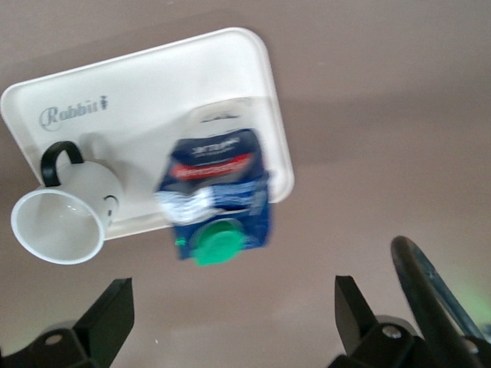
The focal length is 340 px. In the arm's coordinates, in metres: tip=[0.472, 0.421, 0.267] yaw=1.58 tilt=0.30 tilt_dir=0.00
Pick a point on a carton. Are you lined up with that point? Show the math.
Carton: pixel (220, 196)
Where the gripper would land: (238, 208)
Gap right in the picture ≈ -0.012 m
Gap up in the picture ≈ 0.009 m
Picture right, in the arm's axes = (cos(yaw), sin(yaw)) = (cos(1.58), sin(1.58)) = (-0.009, 1.000)
Picture up, in the arm's axes = (-sin(yaw), cos(yaw)) = (-1.000, -0.009)
Move = gap right · picture right + gap up · picture up = -0.012 · (-0.009, 1.000) + 0.009 · (-1.000, -0.009) = (-0.009, -0.012) m
Target = tip + move = (0.472, 0.421) + (-0.009, -0.012) = (0.463, 0.409) m
Length of the move = √((-0.009)² + (-0.012)²) = 0.015 m
Lined up (within 0.02 m)? 0.015 < 0.02, so yes
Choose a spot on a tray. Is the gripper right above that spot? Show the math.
Tray: pixel (149, 90)
Where the gripper would land: (238, 208)
Gap right in the picture ≈ -0.107 m
Gap up in the picture ≈ 0.036 m
Picture right, in the arm's axes = (cos(yaw), sin(yaw)) = (cos(1.58), sin(1.58)) = (-0.009, 1.000)
Picture up, in the arm's axes = (-sin(yaw), cos(yaw)) = (-1.000, -0.009)
Move = gap right · picture right + gap up · picture up = -0.107 · (-0.009, 1.000) + 0.036 · (-1.000, -0.009) = (-0.035, -0.107) m
Target = tip + move = (0.472, 0.421) + (-0.035, -0.107) = (0.437, 0.314) m
Length of the move = √((-0.035)² + (-0.107)²) = 0.113 m
Lined up (within 0.02 m)? 0.113 ≥ 0.02, so no
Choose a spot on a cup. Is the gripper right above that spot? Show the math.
Cup: pixel (61, 222)
Where the gripper would land: (238, 208)
Gap right in the picture ≈ -0.222 m
Gap up in the picture ≈ -0.114 m
Picture right, in the arm's axes = (cos(yaw), sin(yaw)) = (cos(1.58), sin(1.58)) = (-0.009, 1.000)
Picture up, in the arm's axes = (-sin(yaw), cos(yaw)) = (-1.000, -0.009)
Move = gap right · picture right + gap up · picture up = -0.222 · (-0.009, 1.000) + (-0.114) · (-1.000, -0.009) = (0.116, -0.221) m
Target = tip + move = (0.472, 0.421) + (0.116, -0.221) = (0.588, 0.200) m
Length of the move = √(0.116² + (-0.221)²) = 0.250 m
Lined up (within 0.02 m)? 0.250 ≥ 0.02, so no
